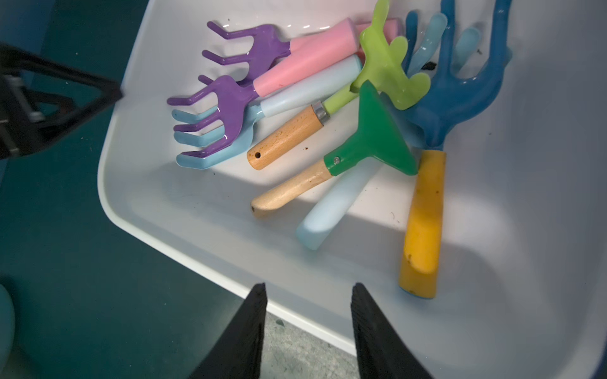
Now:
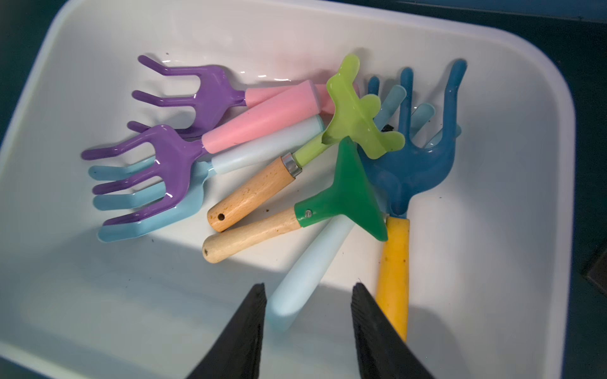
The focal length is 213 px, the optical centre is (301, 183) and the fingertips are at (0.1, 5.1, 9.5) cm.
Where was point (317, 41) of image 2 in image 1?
out of view
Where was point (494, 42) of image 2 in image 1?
out of view
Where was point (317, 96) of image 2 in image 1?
[355, 36]
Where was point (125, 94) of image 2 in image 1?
[197, 55]
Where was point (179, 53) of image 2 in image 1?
[238, 17]
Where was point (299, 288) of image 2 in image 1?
[327, 212]
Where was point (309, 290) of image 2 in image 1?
[338, 217]
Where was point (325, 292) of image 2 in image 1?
[353, 222]
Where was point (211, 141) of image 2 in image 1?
[261, 85]
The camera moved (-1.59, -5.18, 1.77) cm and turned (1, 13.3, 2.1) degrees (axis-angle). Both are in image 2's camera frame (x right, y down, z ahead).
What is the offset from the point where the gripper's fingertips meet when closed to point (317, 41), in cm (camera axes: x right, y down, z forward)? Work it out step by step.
Match in image 1: out of view, so can't triangulate
Depth ≈ 17.0 cm
Right of the camera ≈ 1.3 cm
Down from the camera ≈ -10.5 cm
From the fingertips = (right, down, depth) - fingertips = (1.3, -10.5, 17.0) - (0.1, 5.1, 9.5) = (1.2, -15.6, 7.5) cm
Between the fingers? no
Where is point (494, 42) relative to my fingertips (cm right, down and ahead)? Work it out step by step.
Match in image 1: out of view, so can't triangulate
Depth ≈ 14.0 cm
Right of the camera ≈ 12.7 cm
Down from the camera ≈ -8.7 cm
From the fingertips = (right, down, depth) - fingertips = (12.7, -8.7, 14.0) - (0.1, 5.1, 9.5) = (12.6, -13.8, 4.5) cm
Between the fingers? no
